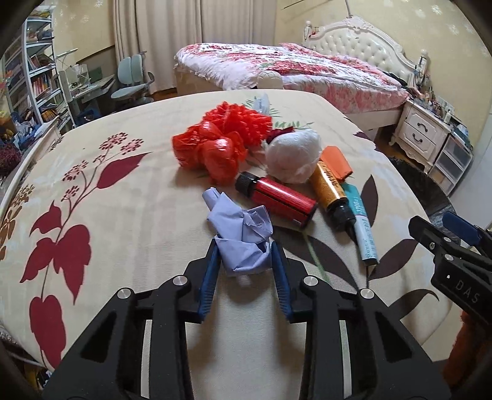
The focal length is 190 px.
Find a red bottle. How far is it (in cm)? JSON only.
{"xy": [277, 200], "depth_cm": 14.4}
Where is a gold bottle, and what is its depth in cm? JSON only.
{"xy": [331, 191], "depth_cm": 15.2}
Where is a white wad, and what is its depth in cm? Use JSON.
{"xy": [294, 155], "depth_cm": 15.0}
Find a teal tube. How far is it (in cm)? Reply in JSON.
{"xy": [363, 228], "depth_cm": 13.6}
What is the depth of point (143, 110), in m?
0.340
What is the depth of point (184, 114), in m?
0.303
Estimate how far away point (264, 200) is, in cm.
15.0
